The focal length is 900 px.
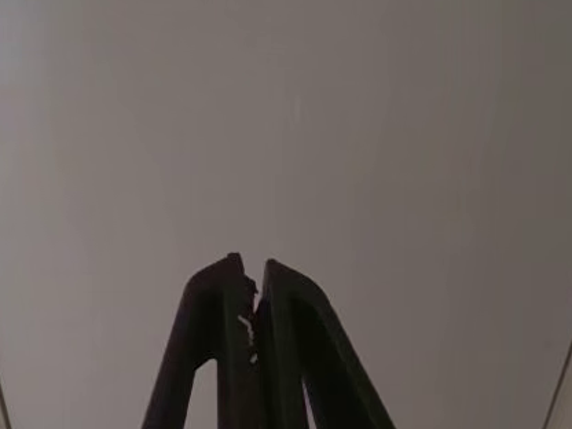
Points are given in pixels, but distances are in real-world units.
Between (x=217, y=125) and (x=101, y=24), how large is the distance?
108 mm

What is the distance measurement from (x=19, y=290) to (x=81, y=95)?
188 millimetres

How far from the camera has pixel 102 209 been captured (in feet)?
2.210

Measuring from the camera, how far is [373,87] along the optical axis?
0.634 m

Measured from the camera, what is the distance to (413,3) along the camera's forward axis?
60.3cm

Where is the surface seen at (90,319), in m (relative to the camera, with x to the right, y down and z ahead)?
(-0.166, 0.087, 0.734)

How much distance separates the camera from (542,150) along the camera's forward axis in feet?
2.213

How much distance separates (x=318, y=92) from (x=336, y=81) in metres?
0.014

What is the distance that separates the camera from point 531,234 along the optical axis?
0.718 meters

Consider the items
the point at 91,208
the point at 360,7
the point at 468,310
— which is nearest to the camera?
the point at 360,7

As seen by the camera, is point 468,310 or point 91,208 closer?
point 91,208

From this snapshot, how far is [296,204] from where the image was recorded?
68.3cm

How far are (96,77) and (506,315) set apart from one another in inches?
15.32

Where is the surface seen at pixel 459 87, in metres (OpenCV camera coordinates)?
(0.115, -0.085, 0.640)

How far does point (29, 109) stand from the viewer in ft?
2.038

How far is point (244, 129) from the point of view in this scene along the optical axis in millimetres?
645

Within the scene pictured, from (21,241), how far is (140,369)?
161 mm

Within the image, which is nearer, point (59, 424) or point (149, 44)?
point (149, 44)

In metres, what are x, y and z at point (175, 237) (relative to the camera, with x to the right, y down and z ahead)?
(-0.088, 0.017, 0.692)

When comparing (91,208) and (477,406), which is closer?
(91,208)

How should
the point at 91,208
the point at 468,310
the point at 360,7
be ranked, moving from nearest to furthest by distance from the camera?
the point at 360,7 < the point at 91,208 < the point at 468,310

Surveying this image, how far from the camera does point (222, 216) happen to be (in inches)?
26.97

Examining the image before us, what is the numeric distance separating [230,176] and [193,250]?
0.073m
